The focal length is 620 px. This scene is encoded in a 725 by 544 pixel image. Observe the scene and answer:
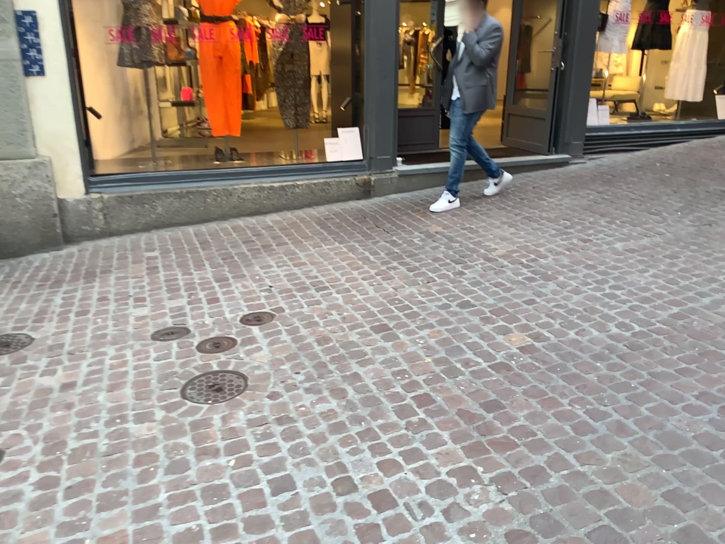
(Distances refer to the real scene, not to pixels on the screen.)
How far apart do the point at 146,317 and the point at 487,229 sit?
255 centimetres

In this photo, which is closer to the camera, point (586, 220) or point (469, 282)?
point (469, 282)

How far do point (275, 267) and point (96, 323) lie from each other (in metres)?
1.21

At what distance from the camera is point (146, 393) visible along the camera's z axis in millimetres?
2737

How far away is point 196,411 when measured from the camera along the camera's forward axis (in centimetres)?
257

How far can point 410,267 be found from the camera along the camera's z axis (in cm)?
408

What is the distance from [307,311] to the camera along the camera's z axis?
3515 mm

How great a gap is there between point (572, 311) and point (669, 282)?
2.32 feet

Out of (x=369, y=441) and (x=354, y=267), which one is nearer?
(x=369, y=441)

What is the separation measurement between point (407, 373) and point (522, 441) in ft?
2.18

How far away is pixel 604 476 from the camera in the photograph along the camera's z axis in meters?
2.04

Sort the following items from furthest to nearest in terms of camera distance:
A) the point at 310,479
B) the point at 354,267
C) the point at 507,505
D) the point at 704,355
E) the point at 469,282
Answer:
1. the point at 354,267
2. the point at 469,282
3. the point at 704,355
4. the point at 310,479
5. the point at 507,505

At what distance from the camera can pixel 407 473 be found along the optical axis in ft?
6.96

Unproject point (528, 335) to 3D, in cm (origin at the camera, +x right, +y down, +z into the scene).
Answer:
(81, 31, 306)

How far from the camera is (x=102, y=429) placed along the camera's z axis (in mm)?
2486

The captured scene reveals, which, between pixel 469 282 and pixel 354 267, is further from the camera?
pixel 354 267

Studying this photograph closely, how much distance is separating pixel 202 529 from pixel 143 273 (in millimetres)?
2685

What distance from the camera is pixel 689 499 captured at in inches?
75.6

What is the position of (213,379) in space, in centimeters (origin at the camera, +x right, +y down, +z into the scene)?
(-68, 49, 283)

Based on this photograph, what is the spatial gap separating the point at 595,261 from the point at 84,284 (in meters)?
3.32

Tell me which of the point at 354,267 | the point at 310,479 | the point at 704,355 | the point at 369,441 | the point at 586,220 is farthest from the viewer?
the point at 586,220

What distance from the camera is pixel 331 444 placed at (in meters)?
2.31

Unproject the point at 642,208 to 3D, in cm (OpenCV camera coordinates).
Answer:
(222, -50, 495)
